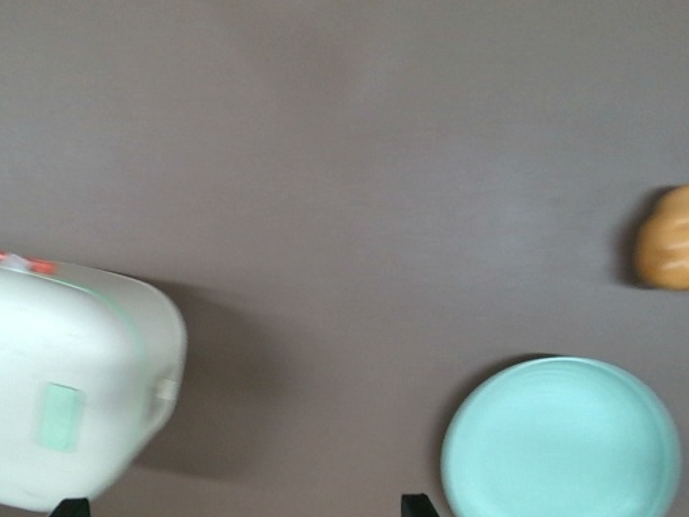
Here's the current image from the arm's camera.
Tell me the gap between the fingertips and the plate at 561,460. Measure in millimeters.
The fingertips are 431 millimeters from the plate at 561,460.

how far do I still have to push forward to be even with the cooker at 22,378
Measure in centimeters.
About 18.4 centimeters, forward only.

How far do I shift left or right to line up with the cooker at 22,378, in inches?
My estimate is 6.4 inches to the left.

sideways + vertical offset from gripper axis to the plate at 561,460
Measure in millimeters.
Aligning the claw with the plate at 561,460 in the gripper's frame takes 265 millimeters to the right and 126 millimeters down.

